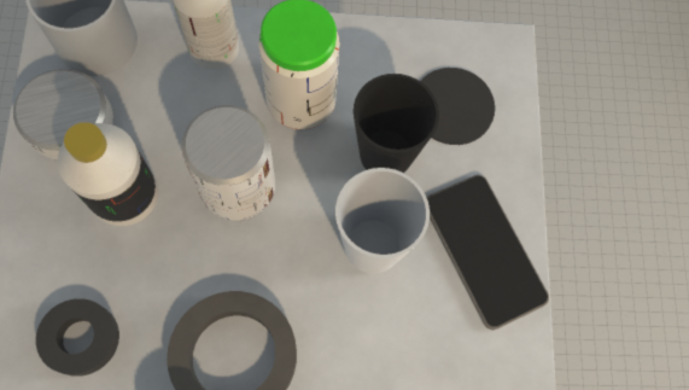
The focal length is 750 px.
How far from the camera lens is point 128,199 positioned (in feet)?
2.22

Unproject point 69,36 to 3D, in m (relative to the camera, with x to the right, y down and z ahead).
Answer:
(-0.252, -0.145, 0.707)

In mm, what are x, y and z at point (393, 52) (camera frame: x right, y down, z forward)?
(53, -153, 802)

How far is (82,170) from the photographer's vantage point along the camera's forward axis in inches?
24.72

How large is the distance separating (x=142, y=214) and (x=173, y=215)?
0.03 meters

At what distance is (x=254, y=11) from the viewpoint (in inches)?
31.93

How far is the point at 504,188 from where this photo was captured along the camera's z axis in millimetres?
757

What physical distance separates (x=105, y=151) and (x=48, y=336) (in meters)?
0.18

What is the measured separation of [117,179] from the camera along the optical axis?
64.0 cm

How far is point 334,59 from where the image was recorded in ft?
2.18

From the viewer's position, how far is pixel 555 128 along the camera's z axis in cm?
177.4

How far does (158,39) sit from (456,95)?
1.040ft

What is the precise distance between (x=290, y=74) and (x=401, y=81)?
0.10 metres

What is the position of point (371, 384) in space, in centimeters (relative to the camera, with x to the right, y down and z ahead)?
(2.5, 17.6, 69.0)

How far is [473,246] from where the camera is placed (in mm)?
727

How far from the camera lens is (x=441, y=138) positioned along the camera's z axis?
768 mm
